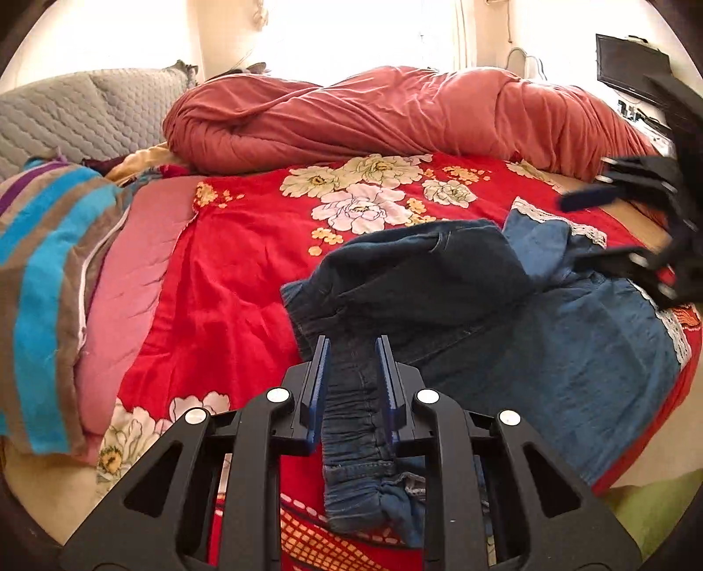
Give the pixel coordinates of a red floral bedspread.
(237,281)
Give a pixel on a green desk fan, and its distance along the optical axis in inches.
no green desk fan in view
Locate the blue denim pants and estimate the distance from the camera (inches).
(505,316), 8.3 in
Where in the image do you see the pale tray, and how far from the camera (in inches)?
pale tray not visible
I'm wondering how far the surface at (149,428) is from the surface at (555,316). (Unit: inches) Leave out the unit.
15.4
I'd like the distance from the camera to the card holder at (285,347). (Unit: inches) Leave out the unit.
no card holder visible
